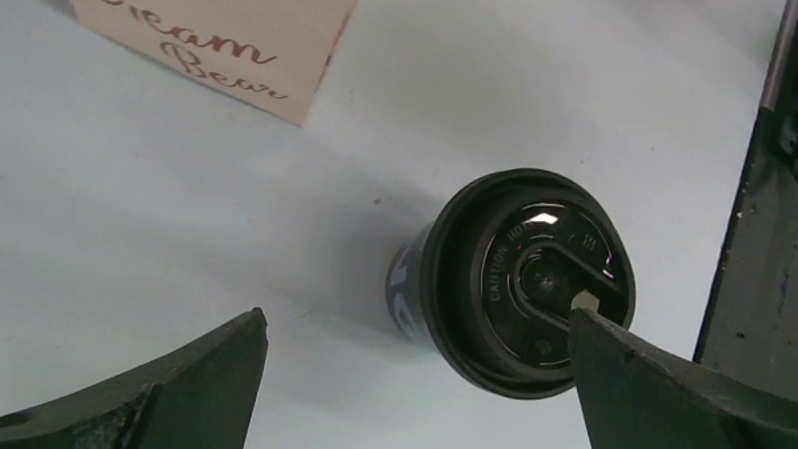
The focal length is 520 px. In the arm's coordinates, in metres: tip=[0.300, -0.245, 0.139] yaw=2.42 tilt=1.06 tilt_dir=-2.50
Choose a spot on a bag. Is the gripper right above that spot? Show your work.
Bag: at (247, 15)
Spot straight below the gripper: (331, 331)
Error right in the picture ≈ -0.049 m
Error up in the picture ≈ 0.112 m
Picture right, in the arm's axes = (cos(yaw), sin(yaw)) = (cos(2.42), sin(2.42)) = (-0.751, 0.661)
Picture up, in the arm's axes = (-sin(yaw), cos(yaw)) = (-0.661, -0.751)
Move = error right × picture right + error up × picture up = -0.049 × (-0.751, 0.661) + 0.112 × (-0.661, -0.751) = (-0.037, -0.117) m
New position = tip + move = (0.300, -0.245) + (-0.037, -0.117) = (0.263, -0.362) m
Distance to move = √((-0.037)² + (-0.117)²) = 0.123 m
Lined up (within 0.02 m)? 0.123 ≥ 0.02, so no
